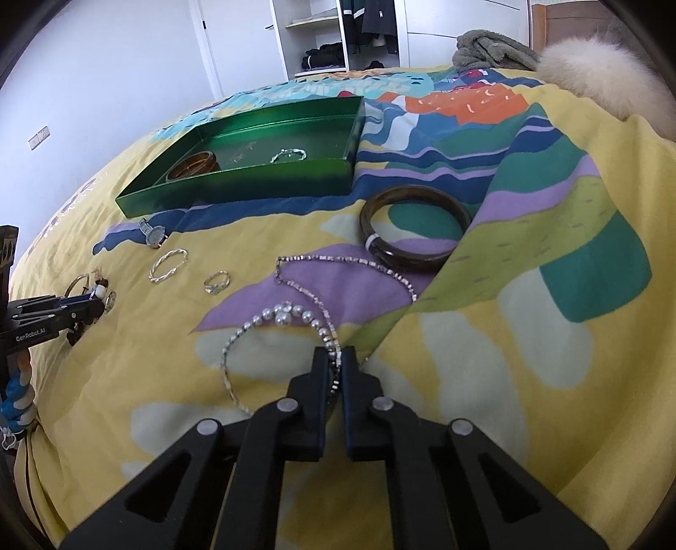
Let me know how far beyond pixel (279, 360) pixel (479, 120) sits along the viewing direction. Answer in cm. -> 9.8 cm
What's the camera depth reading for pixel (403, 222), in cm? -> 16.0 cm
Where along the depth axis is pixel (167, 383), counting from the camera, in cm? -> 11.3 cm
